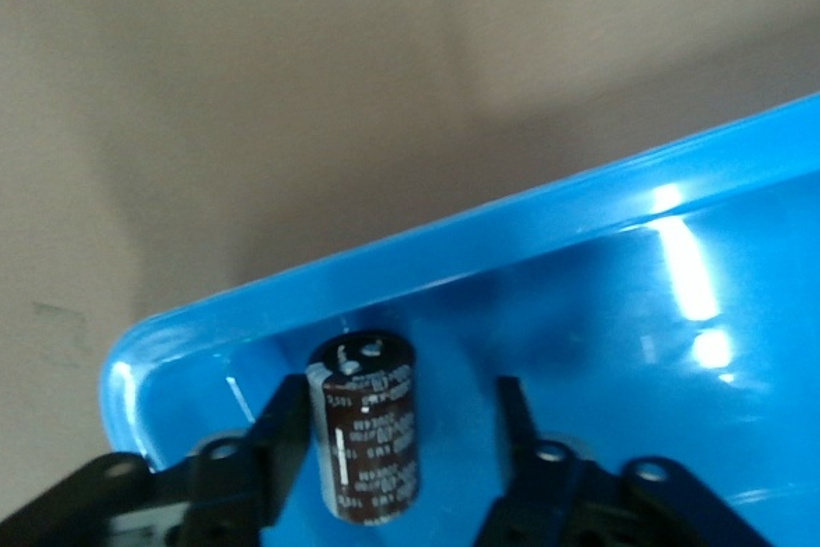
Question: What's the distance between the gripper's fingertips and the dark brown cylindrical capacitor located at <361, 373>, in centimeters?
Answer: 3.6 centimeters

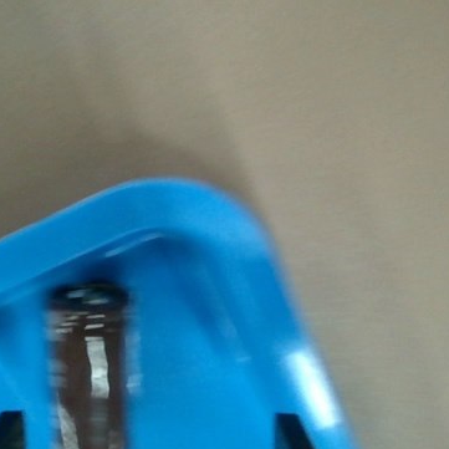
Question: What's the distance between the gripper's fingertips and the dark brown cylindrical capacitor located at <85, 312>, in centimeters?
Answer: 5.1 centimeters

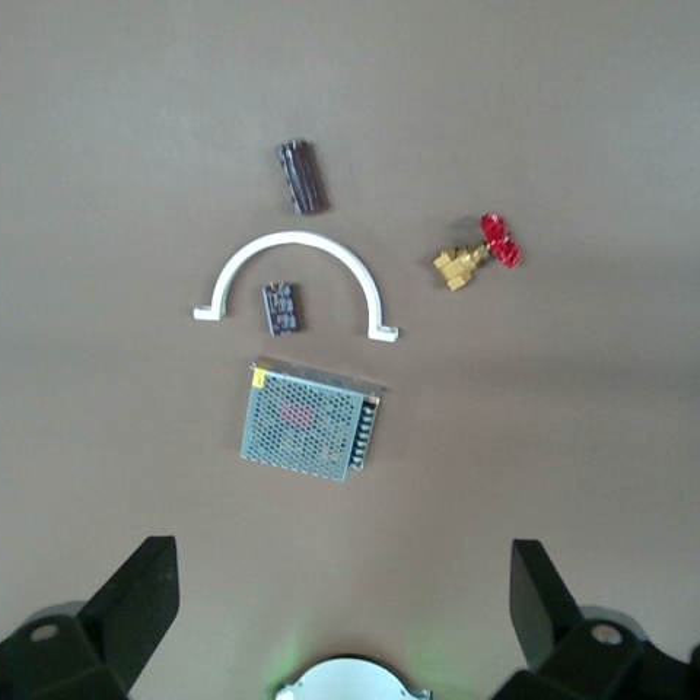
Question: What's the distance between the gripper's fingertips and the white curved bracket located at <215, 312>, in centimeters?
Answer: 42.3 centimeters

